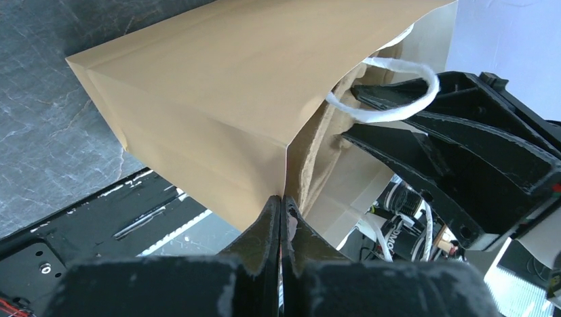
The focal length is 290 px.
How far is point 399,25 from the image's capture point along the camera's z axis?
0.633 ft

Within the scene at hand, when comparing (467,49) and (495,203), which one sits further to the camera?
(467,49)

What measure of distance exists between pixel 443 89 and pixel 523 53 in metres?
0.565

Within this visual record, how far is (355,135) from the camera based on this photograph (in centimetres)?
22.3

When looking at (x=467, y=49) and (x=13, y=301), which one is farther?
(x=467, y=49)

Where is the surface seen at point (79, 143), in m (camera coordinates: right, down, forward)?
(-0.217, -0.016, 0.316)

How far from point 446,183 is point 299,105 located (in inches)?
5.04

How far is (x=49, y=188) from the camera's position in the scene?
312mm

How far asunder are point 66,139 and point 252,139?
0.896 ft

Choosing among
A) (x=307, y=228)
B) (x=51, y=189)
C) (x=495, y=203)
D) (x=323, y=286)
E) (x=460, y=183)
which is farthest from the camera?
(x=51, y=189)

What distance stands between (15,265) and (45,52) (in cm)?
22.4

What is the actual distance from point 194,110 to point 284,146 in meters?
0.064

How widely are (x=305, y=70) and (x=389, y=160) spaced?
0.096 meters

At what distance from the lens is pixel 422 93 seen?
0.666 ft

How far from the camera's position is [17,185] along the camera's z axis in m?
0.291

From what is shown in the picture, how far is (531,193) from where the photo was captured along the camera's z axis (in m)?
0.150

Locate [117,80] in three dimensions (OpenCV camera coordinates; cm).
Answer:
(-11.8, -5.6, 21.4)

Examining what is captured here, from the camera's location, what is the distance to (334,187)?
251 millimetres

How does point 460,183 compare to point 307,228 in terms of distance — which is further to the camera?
point 460,183

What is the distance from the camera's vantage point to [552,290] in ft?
0.485

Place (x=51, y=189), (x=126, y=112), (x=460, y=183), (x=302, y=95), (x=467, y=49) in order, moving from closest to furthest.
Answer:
(x=302, y=95) → (x=460, y=183) → (x=126, y=112) → (x=51, y=189) → (x=467, y=49)

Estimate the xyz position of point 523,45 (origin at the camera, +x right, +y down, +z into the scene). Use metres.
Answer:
(0.493, -0.230, 0.584)

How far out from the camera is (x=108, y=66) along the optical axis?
237 mm
